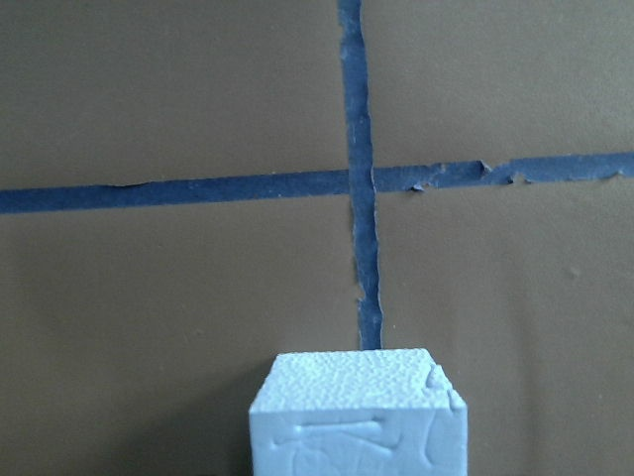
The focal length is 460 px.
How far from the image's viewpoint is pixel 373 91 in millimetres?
181

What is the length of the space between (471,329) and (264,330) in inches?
3.23

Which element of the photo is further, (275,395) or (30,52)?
(30,52)

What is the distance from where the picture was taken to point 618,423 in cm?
17.8

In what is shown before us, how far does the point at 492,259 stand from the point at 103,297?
15.7 centimetres

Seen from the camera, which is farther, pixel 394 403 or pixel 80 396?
pixel 80 396

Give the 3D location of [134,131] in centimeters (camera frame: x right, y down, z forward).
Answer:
(-7.5, -4.3, 18.6)

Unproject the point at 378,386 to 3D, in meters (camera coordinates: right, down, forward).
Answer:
(0.018, 0.045, 0.139)

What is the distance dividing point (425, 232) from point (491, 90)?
6.1cm

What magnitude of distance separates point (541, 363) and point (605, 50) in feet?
0.41

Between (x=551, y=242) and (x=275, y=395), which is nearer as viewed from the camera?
(x=275, y=395)

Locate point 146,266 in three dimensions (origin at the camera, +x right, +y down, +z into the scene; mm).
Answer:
(-70, 12, 187)

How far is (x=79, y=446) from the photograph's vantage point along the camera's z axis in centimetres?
19.0

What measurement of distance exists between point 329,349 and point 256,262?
0.05m

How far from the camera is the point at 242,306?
0.18 meters

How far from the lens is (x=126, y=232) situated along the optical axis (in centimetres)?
18.7

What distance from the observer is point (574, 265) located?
0.18 m

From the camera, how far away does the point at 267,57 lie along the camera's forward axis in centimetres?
18.3

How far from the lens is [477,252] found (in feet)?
0.59

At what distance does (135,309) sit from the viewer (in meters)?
0.19
